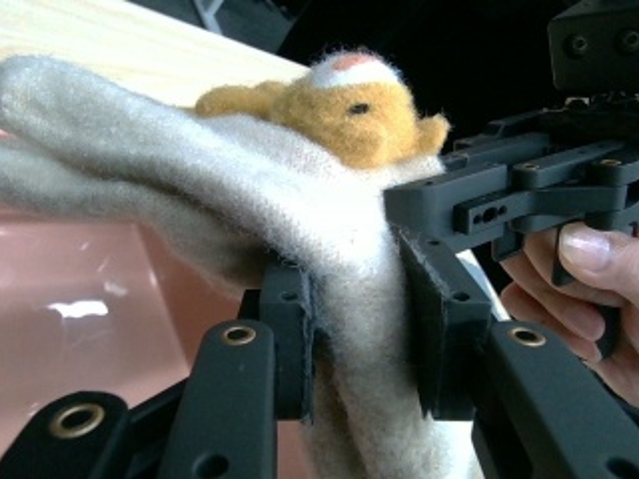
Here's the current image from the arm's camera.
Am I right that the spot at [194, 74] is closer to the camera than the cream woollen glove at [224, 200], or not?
No
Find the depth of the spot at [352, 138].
119 millimeters.
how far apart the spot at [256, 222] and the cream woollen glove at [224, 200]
8 millimeters
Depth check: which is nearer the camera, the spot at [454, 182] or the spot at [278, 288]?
The spot at [278, 288] sits closer.
